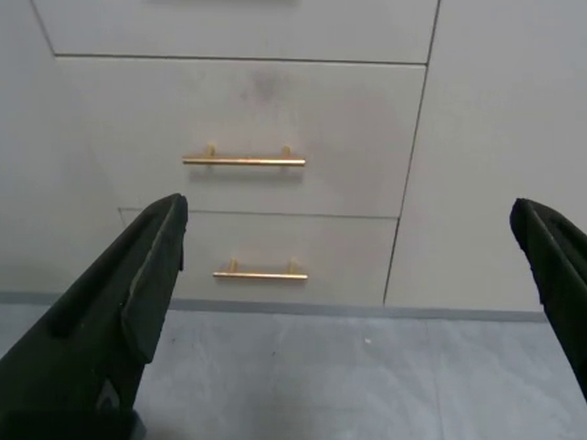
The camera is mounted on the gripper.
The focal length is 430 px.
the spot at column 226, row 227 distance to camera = 654 millimeters
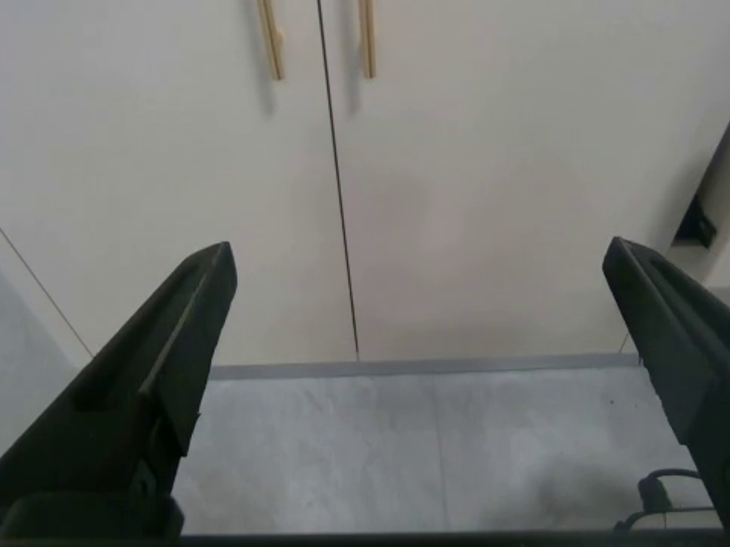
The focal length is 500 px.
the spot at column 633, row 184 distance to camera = 516 millimeters
